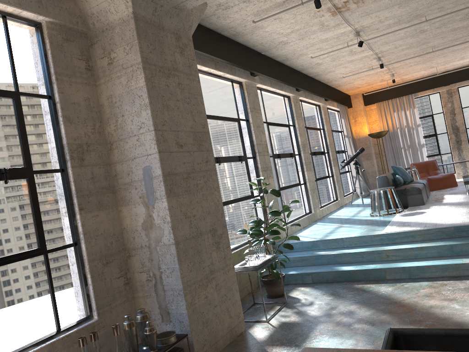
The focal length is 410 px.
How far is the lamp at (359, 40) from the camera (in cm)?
687.8
